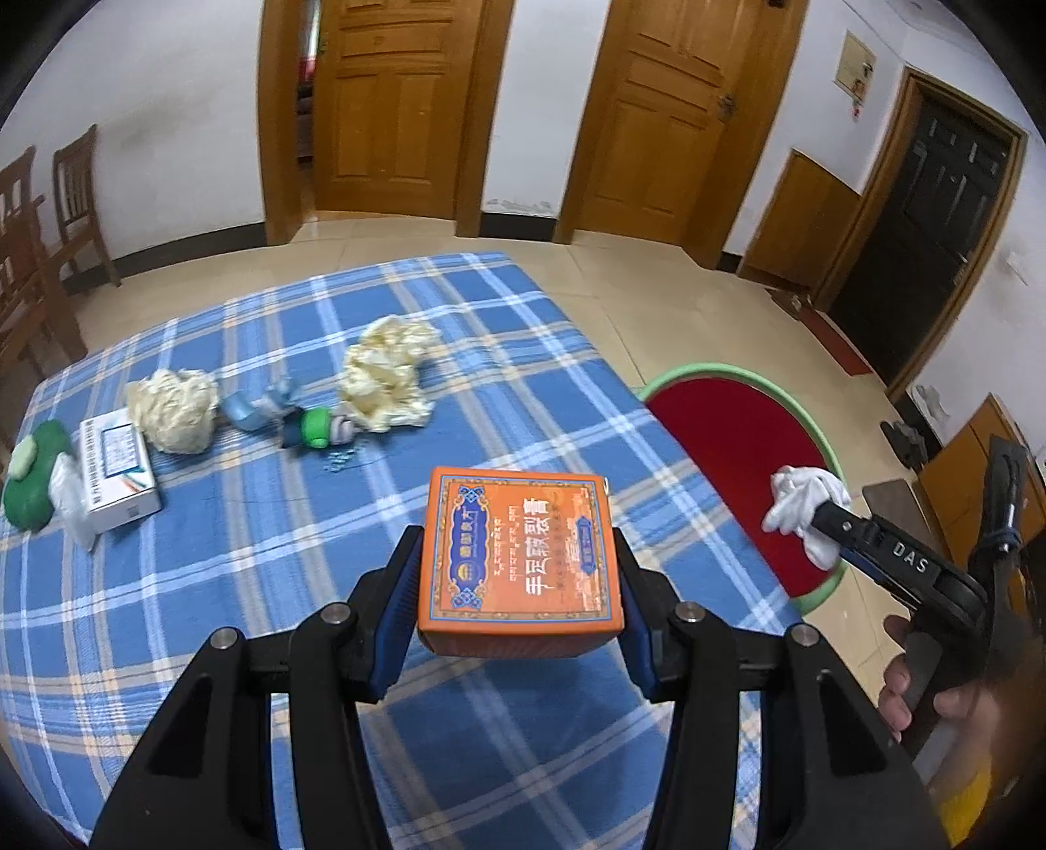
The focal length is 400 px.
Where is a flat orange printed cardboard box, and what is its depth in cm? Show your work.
Position in the image: (519, 556)
Edges: (422, 559), (617, 570)
Span in pixels = √((617 - 422)² + (570 - 559)²) = 195 px
Real span ≈ 4.6 cm
Distance = focal length · real span / span in pixels = 400 · 4.6 / 195 = 9.4 cm
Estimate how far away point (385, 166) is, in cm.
153.3
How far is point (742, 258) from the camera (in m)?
1.911
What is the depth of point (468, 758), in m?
0.125
